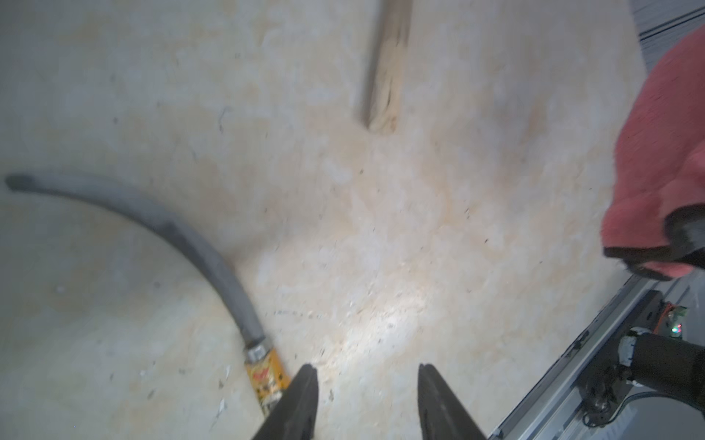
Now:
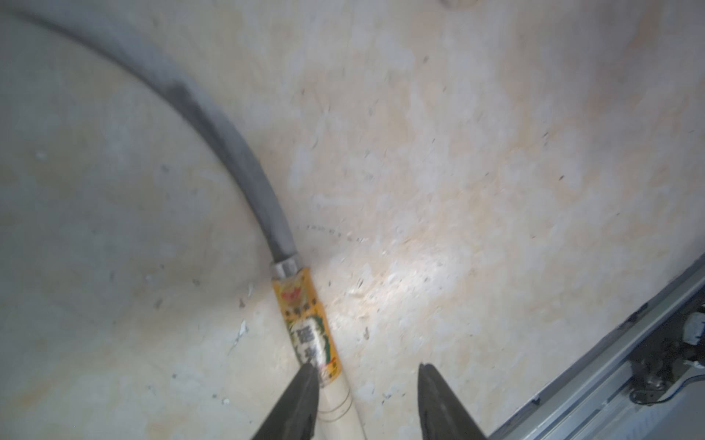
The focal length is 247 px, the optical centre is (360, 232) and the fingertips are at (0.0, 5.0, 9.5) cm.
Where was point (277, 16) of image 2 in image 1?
[244, 160]
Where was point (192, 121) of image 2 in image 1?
[178, 247]
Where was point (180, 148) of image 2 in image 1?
[169, 268]
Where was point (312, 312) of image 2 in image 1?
[280, 387]
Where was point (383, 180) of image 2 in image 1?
[335, 266]
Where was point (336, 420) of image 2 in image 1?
out of view
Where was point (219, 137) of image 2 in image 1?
[199, 256]
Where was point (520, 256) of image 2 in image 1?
[460, 309]
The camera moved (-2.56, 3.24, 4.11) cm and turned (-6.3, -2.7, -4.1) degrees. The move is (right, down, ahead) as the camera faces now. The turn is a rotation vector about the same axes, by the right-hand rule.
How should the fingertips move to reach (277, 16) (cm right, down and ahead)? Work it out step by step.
In image 1: (244, 160)
Lens distortion: small
Without the rotation = (244, 160) rotated by (6.3, 2.7, 4.1) degrees = (260, 123)
Parallax in y = 123 - 16 = 107 px
Pixels from centre = 123 - 232 = -109 px
Depth = (focal length * move down - pixels from centre * move ahead) / parallax = (247 * 3.24 - (-109) * 4.11) / 107 = (800.28 - (-447.99)) / 107 = 1248.27 / 107 = 11.7 cm
Right of the camera: about -4.0 cm
Down from the camera: about -9.7 cm
Offset = (right, down, depth) - fingertips = (-4.0, -9.7, 11.7) - (0.0, 5.0, 9.5) = (-4.0, -14.7, 2.2) cm
Would closing now pinch that exact spot? no
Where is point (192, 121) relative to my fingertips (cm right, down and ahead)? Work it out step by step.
In image 1: (178, 247)
Lens distortion: small, but non-square pixels can throw off triangulation
Depth by eye: about 11.6 cm
Right of the camera: about -7.9 cm
Down from the camera: about -4.9 cm
Offset = (right, down, depth) - fingertips = (-7.9, -4.9, 11.6) - (0.0, 5.0, 9.5) = (-7.9, -9.9, 2.1) cm
Would closing now pinch that exact spot? no
